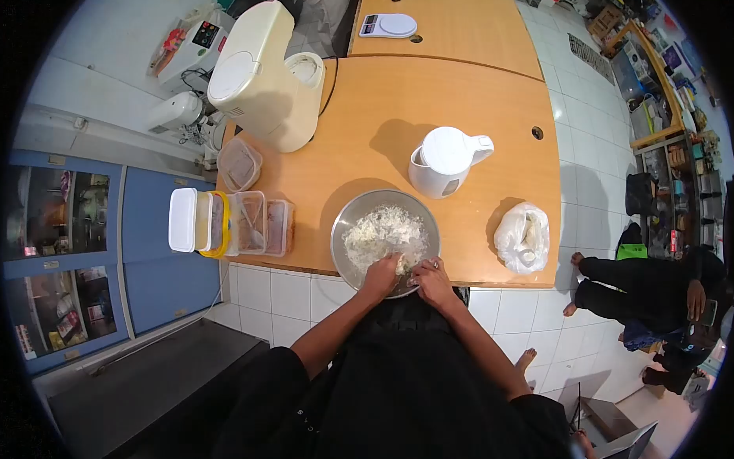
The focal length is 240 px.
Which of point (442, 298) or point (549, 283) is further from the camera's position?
point (549, 283)

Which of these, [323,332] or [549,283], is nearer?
[323,332]

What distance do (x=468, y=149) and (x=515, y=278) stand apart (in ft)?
1.390

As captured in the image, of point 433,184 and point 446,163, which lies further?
point 433,184

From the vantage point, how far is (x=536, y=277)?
23.84 inches

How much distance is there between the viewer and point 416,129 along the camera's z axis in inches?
25.69

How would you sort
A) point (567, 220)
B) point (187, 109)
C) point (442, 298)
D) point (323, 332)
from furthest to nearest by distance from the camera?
point (567, 220) > point (187, 109) > point (442, 298) > point (323, 332)

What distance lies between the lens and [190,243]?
461 mm

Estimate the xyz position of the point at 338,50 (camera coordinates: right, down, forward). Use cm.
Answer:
(-17.3, -104.3, 111.5)

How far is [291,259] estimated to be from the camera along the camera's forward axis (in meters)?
0.711

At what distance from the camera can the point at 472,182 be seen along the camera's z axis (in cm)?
63.7

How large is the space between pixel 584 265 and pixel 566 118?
108.8 cm

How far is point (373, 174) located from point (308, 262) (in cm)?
32.4

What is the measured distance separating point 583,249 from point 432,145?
1.569 metres

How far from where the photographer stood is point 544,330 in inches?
47.81

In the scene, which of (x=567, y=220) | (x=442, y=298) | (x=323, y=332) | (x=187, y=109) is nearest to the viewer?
(x=323, y=332)

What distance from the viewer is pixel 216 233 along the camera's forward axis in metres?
0.566

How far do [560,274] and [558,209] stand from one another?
99.1 cm

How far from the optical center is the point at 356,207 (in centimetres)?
66.2

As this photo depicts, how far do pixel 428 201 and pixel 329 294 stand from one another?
40.34 inches

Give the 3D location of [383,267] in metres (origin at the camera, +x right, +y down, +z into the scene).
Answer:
(0.040, 0.090, 0.566)

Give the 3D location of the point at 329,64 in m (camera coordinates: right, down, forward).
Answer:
(-0.132, -0.571, 0.690)

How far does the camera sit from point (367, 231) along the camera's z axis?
2.231ft
